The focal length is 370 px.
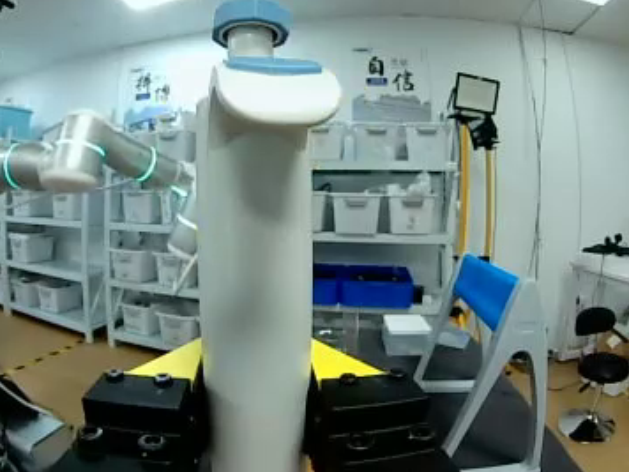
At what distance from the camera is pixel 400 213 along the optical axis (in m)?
2.09

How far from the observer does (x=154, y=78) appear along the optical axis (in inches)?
111.23

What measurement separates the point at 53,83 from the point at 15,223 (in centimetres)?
154.4

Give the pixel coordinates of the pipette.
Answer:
(255, 202)

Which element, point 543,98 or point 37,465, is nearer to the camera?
point 37,465

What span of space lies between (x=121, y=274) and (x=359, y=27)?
262.3cm

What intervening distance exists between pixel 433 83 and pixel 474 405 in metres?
2.67

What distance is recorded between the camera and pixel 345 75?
2637 mm

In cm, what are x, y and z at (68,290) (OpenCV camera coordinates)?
(-211.9, 52.5, 271.9)

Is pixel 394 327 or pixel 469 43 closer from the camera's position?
pixel 394 327

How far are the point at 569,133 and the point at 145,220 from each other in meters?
3.37

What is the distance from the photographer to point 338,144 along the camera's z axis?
7.139 ft

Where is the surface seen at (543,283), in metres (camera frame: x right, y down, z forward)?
(1.830, 0.405, 2.545)

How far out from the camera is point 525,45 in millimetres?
2441

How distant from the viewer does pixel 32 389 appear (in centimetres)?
158.6

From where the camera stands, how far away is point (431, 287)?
260.4 centimetres

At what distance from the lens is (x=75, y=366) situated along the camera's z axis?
6.599 ft

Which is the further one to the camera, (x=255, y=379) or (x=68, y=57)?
(x=68, y=57)
